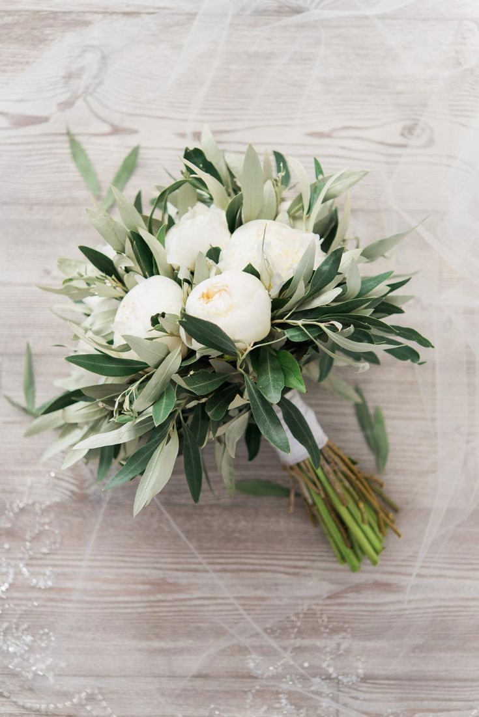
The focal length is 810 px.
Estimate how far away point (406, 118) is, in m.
0.882
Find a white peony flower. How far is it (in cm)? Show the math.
Position in the image: (273, 248)
Edge pixels: (223, 250), (323, 252)
Apparent size = sqrt((323 - 223)^2 + (252 - 250)^2) = 100 px
Physical size: about 8.2 cm
Depth = focal length * physical size / apparent size = 810 * 8.2 / 100 = 66.4 cm
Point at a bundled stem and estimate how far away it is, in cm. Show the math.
Position in the image: (345, 505)
Edge pixels: (308, 458), (378, 561)
Apparent size = sqrt((378 - 308)^2 + (561 - 458)^2) = 125 px
Physical size: about 13.1 cm
Depth = focal length * physical size / apparent size = 810 * 13.1 / 125 = 84.9 cm
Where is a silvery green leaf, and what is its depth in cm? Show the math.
Position in the image: (156, 472)
Edge pixels: (133, 514), (175, 427)
Apparent size = sqrt((175 - 133)^2 + (514 - 427)^2) = 97 px
Physical size: about 8.1 cm
Depth = focal length * physical size / apparent size = 810 * 8.1 / 97 = 67.6 cm
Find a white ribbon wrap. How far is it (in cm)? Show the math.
Position in the image: (294, 443)
Edge pixels: (296, 391), (297, 462)
Apparent size = sqrt((297 - 296)^2 + (462 - 391)^2) = 71 px
Physical size: about 7.3 cm
Depth = focal length * physical size / apparent size = 810 * 7.3 / 71 = 83.3 cm
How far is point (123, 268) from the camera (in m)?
0.709
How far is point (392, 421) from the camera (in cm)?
88.2
